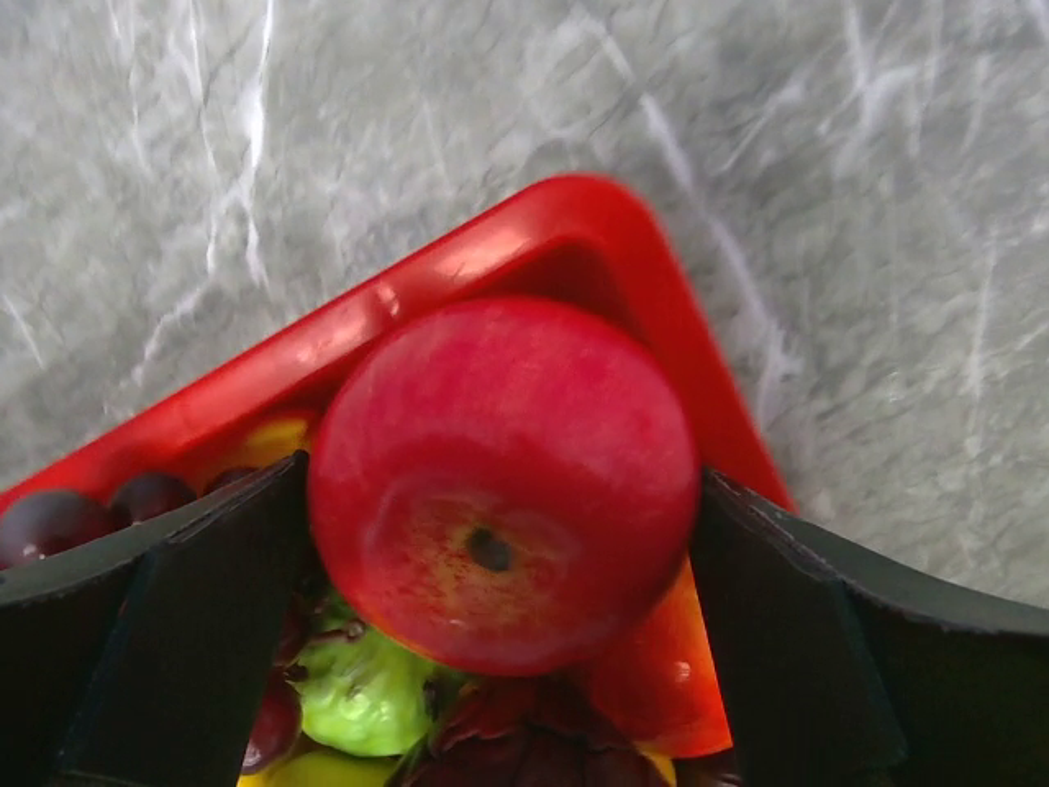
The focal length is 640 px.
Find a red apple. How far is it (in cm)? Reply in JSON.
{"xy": [504, 466], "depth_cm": 11.2}
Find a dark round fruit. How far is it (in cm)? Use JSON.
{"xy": [148, 495], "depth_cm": 14.7}
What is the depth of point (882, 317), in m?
0.212
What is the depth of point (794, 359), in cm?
21.8
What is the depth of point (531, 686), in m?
0.151
